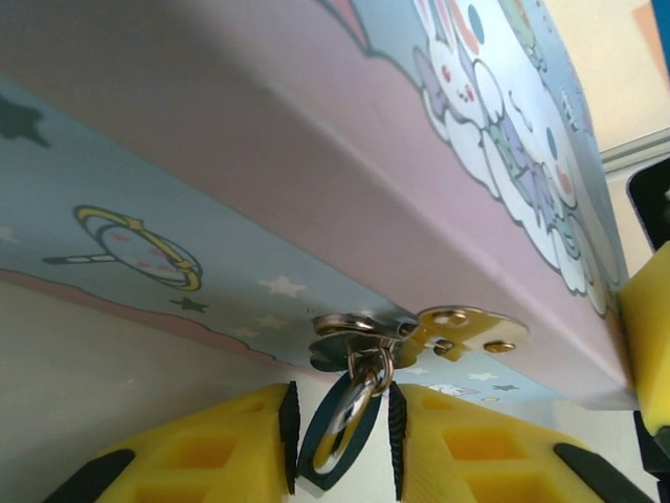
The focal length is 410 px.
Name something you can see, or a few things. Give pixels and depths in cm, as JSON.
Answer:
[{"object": "brass hasp", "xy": [461, 329], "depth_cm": 6.6}, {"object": "pale blue cartoon tin", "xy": [314, 157], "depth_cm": 3.7}, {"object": "padlock", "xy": [342, 432], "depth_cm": 7.6}]

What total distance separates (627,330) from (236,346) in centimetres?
8.8

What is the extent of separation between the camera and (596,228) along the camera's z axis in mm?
96

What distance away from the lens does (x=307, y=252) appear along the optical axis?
52mm

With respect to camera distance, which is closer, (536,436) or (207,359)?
(536,436)

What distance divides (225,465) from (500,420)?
4.6 cm

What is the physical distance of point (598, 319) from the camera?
0.254ft

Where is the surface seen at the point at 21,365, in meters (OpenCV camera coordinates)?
(-0.053, 0.019, 0.069)

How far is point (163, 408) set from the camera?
0.08 metres

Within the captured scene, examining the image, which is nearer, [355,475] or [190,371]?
[190,371]

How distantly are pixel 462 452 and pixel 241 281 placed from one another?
0.156ft

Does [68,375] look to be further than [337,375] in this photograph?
No

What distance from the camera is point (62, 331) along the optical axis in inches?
2.94

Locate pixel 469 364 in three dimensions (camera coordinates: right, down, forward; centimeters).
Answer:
(2.7, 2.3, 8.3)

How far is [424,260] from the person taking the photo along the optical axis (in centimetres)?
4.9

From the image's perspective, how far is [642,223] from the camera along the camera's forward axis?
0.16 meters

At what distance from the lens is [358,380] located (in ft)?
0.25

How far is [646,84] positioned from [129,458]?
0.68 meters
